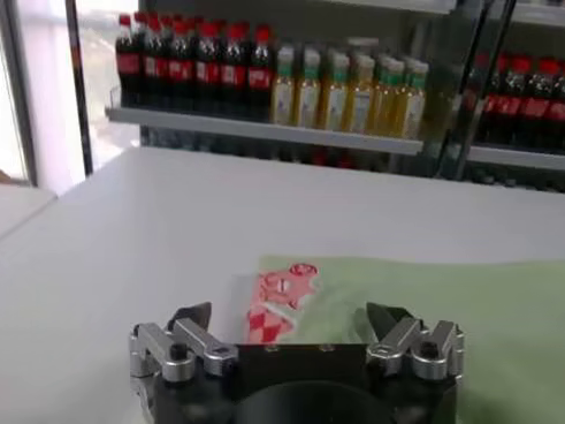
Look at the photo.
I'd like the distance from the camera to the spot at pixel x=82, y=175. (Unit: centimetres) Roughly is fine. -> 186 centimetres
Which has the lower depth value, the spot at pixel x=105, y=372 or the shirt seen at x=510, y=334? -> The spot at pixel x=105, y=372
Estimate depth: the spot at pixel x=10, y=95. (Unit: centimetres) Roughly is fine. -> 168 centimetres
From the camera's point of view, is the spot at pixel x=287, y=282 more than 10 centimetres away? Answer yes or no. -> Yes
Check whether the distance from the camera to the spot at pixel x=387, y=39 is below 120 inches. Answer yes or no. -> Yes
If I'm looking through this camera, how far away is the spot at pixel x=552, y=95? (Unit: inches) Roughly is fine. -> 42 inches
